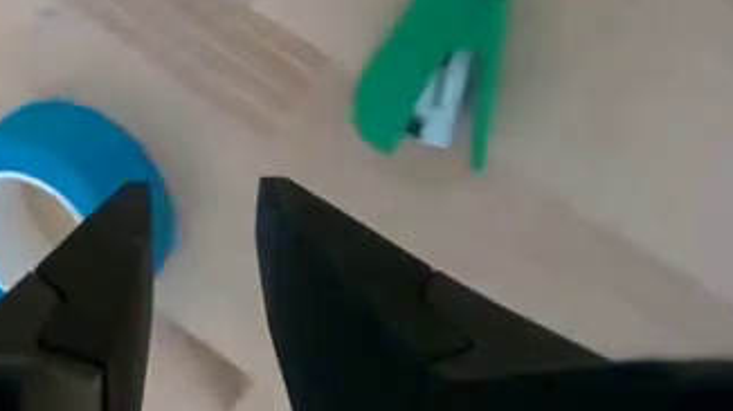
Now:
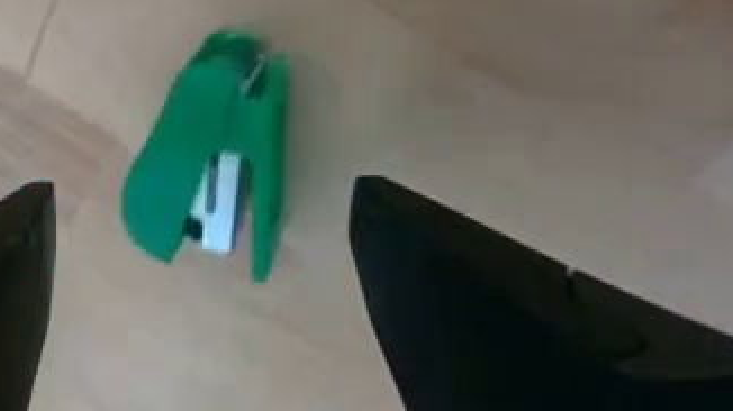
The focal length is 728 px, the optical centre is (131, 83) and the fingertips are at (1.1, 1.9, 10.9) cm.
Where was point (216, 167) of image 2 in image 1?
[447, 65]
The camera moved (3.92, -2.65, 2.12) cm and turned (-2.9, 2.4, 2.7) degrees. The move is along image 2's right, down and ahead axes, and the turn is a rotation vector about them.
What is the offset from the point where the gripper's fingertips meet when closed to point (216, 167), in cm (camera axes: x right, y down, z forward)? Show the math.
Match in image 1: (447, 65)
Lens distortion: small
With the camera's turn undone = (447, 65) rotated by (2.9, -2.4, -2.7) degrees = (410, 15)
Shift in x = 410 - 216 = 194 px
Pixels from centre = 410 - 131 = 279 px
Depth = (focal length * move right - pixels from centre * move ahead) / shift = (728 * 3.92 - 279 * 2.12) / 194 = (2853.76 - 591.48) / 194 = 2262.28 / 194 = 11.7 cm
Right of the camera = (x - centre x) * depth / focal length = (216 - 131) * 11.7 / 728 = 1.4 cm
Down from the camera = (y - centre y) * depth / focal length = (167 - 83) * 11.7 / 728 = 1.3 cm
From the fingertips = (right, down, depth) - fingertips = (1.4, 1.3, 11.7) - (1.1, 1.9, 10.9) = (0.3, -0.6, 0.8) cm
Between the fingers? maybe
